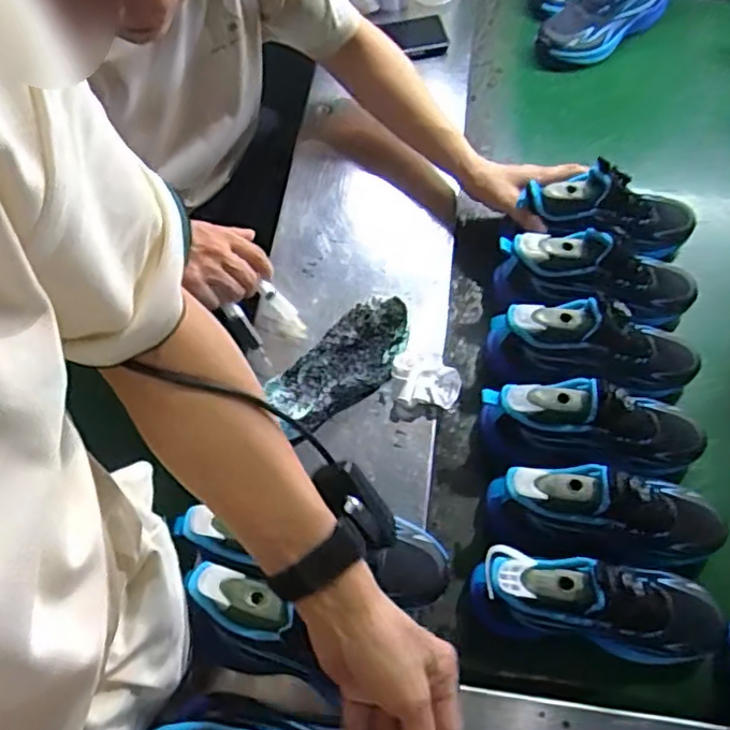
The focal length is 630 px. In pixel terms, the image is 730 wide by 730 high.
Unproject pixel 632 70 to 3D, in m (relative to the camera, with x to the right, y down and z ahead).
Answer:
(0.471, -0.518, 1.108)

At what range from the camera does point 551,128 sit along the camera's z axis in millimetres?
1005

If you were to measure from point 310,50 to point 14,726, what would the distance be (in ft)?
2.779

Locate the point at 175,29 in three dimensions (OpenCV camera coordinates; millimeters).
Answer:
(-211, -373, 701)

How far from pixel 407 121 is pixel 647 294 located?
398mm

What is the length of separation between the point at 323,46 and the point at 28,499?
0.807 m

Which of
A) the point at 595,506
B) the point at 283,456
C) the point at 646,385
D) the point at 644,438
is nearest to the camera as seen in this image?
the point at 283,456

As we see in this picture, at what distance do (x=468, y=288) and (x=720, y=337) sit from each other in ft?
1.146

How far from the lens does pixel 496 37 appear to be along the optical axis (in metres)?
1.123

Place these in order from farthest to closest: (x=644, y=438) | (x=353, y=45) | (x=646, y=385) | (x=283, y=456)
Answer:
1. (x=353, y=45)
2. (x=646, y=385)
3. (x=644, y=438)
4. (x=283, y=456)

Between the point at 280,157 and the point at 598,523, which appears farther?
the point at 280,157

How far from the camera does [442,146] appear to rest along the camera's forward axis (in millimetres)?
846

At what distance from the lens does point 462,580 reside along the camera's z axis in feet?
2.273

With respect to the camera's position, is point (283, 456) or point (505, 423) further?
point (505, 423)

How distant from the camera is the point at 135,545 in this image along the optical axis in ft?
1.376

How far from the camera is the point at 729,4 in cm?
119.1

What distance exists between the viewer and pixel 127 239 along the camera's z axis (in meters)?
0.281

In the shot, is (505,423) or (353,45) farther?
(353,45)

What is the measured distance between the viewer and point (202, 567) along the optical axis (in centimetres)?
55.2

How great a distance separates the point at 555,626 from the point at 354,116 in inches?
29.02

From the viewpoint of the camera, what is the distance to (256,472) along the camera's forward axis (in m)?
0.384

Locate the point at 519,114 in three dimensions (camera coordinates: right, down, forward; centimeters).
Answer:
(25.9, -42.2, 106.0)

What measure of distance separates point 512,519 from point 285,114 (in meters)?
0.708
